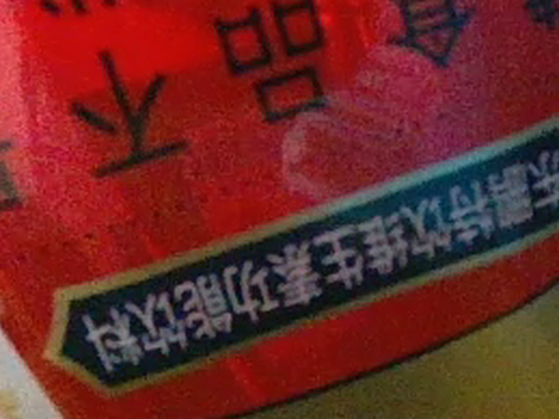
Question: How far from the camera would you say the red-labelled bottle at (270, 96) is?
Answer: roughly 5.5 centimeters

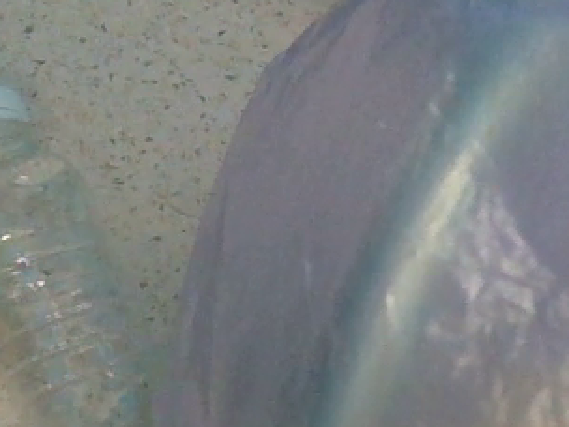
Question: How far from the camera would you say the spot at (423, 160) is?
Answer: roughly 6.2 centimeters

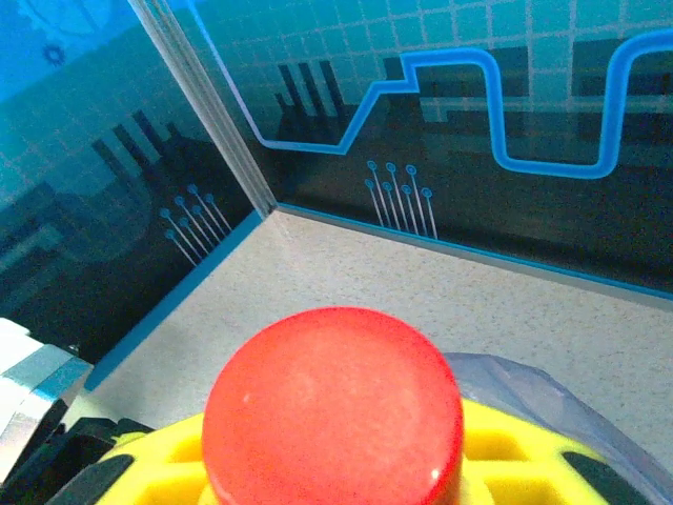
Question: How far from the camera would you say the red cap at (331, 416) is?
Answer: roughly 5.4 centimeters

